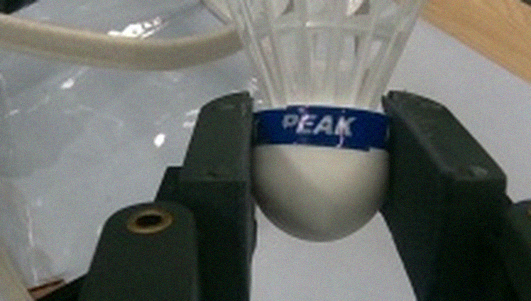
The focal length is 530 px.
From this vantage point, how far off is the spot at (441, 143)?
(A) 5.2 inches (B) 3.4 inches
B
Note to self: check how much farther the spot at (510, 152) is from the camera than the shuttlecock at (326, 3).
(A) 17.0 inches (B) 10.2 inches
B
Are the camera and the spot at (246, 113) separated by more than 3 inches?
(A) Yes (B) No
A
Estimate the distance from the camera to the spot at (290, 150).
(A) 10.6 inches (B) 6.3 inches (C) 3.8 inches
C
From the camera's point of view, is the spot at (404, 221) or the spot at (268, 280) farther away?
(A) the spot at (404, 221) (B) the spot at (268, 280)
B
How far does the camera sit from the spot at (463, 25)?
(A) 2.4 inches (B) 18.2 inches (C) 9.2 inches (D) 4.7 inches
B
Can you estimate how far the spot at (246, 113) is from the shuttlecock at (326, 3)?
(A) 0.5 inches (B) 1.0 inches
B
